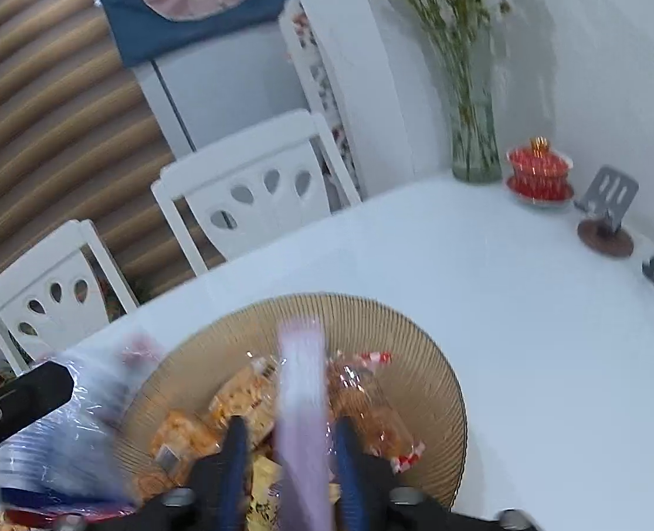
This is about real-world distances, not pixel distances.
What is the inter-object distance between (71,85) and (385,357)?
5.495ft

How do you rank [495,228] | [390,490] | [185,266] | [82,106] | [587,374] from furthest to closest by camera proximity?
1. [185,266]
2. [82,106]
3. [495,228]
4. [587,374]
5. [390,490]

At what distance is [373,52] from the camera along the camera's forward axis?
0.554m

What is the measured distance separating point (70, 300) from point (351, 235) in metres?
0.581

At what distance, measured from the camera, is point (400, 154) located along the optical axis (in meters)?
0.657

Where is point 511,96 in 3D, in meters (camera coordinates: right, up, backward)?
(0.335, 0.320, -0.546)

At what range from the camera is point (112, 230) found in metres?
1.493

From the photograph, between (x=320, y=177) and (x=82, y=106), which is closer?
(x=320, y=177)

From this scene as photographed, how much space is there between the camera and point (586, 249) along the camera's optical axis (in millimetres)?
403

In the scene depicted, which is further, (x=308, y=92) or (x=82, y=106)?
(x=82, y=106)

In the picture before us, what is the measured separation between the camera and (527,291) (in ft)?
1.217

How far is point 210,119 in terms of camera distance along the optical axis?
94.7 cm

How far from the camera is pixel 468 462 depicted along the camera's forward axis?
23.4 centimetres

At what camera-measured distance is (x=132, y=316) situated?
53.6 centimetres

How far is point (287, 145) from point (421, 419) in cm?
59.2

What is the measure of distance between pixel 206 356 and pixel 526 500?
29.6 centimetres

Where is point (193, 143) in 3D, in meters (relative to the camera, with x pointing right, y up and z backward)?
(-0.369, 0.367, -0.962)

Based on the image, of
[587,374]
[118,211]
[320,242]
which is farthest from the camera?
[118,211]

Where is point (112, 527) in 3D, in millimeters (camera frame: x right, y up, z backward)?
(-50, -60, -57)

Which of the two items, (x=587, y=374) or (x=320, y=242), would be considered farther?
(x=320, y=242)

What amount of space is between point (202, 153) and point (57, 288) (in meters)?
0.422

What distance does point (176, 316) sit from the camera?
1.626ft

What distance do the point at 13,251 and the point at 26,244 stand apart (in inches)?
3.48
